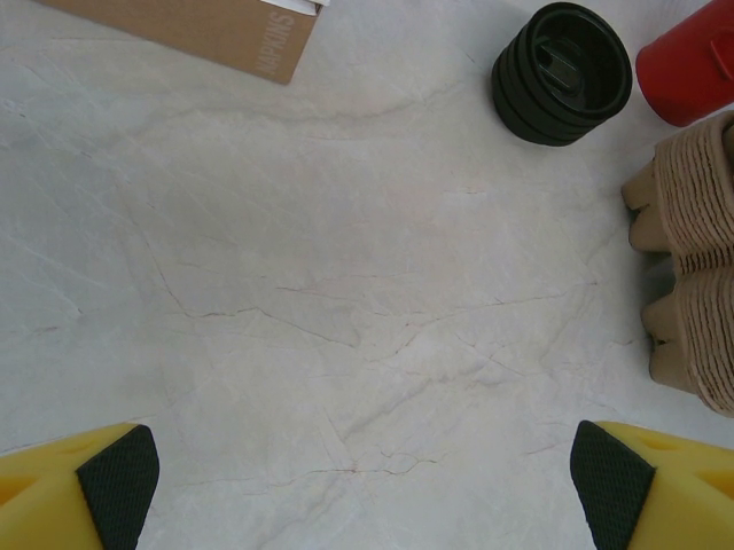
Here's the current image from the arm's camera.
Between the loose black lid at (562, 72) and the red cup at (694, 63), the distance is 17 cm.
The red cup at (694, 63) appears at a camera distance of 39 cm.
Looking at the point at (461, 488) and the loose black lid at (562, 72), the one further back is the loose black lid at (562, 72).
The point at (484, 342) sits 30 cm from the camera.
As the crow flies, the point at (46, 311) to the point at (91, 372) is 3 cm.
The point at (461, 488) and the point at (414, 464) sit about 4 cm from each other.
